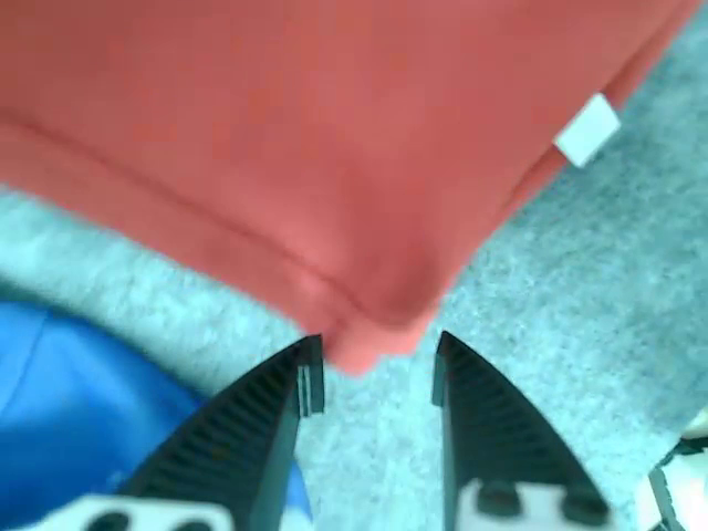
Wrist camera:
more distant: pixel 309,437 or pixel 38,254	pixel 309,437
distance camera to the blue shirt at pixel 77,410	142 millimeters
depth of pixel 628,24	119 millimeters
distance camera to pixel 231,132	120 millimeters
depth to pixel 291,33	112 millimeters
pixel 572,339 observed depth	178 millimeters
straight-line distance the blue shirt at pixel 77,410 to pixel 446,210	118 millimeters
depth reading for pixel 446,210	136 millimeters
